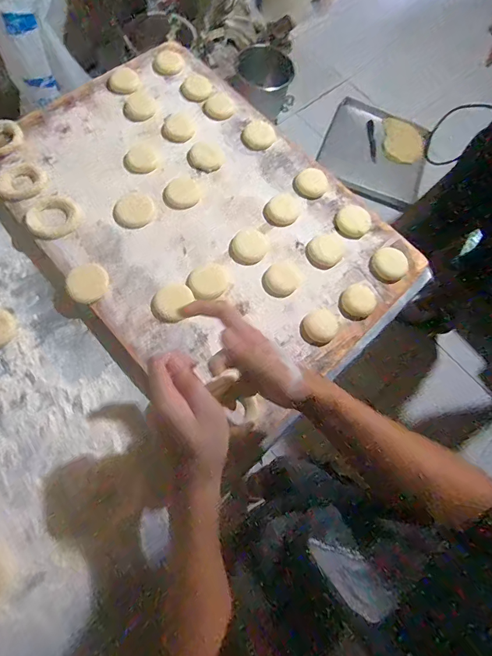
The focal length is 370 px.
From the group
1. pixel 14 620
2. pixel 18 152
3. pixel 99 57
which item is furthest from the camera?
pixel 99 57

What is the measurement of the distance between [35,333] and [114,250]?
156mm

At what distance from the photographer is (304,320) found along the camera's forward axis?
52.8 centimetres

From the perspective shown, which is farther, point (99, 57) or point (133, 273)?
point (99, 57)

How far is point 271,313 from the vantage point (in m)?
0.522

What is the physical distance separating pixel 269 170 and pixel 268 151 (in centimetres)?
3.7

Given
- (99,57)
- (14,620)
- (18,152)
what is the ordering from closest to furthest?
(14,620) → (18,152) → (99,57)

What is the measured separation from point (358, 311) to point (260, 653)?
0.387 m

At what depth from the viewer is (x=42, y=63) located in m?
1.285

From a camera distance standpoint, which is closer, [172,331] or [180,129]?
[172,331]

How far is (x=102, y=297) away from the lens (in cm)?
49.2

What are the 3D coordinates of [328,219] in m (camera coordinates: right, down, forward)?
(0.130, -0.174, 0.579)

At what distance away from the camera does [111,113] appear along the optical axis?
0.578 metres

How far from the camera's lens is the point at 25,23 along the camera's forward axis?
46.14 inches

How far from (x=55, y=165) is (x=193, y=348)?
1.197 ft

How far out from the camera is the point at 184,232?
0.531 metres

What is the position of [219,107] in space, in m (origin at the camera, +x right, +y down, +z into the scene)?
(-0.046, -0.381, 0.597)

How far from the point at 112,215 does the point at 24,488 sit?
1.222 feet

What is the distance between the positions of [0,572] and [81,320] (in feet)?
0.972

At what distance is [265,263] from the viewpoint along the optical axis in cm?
52.8

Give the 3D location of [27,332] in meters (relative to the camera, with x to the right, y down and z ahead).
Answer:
(-0.301, 0.006, 0.491)

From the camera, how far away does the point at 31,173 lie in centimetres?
52.3
